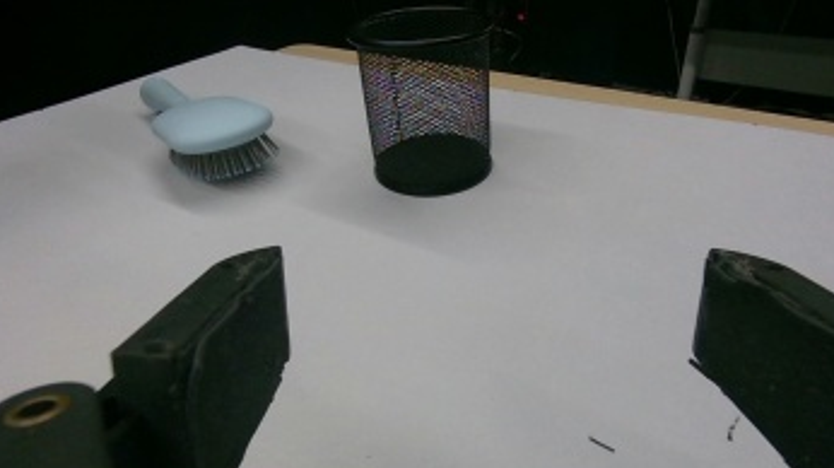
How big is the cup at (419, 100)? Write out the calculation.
Real size ≈ 12.3 cm
Edge pixels: (419, 8), (419, 194)
Apparent size = 194 - 8 = 186 px
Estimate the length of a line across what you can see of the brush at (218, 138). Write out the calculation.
Real size ≈ 9.1 cm
Edge pixels: (152, 121), (275, 153)
Apparent size = √((275 - 152)² + (153 - 121)²) = 127 px
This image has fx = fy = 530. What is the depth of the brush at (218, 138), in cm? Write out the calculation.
Distance = focal length · real size / apparent size = 530 · 9.1 / 127 = 38.0 cm
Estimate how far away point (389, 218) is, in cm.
32.4
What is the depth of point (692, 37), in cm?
149.1
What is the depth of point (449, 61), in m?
0.29
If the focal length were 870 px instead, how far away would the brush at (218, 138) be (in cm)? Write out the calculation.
Distance = focal length · real size / apparent size = 870 · 9.1 / 127 = 62.3 cm
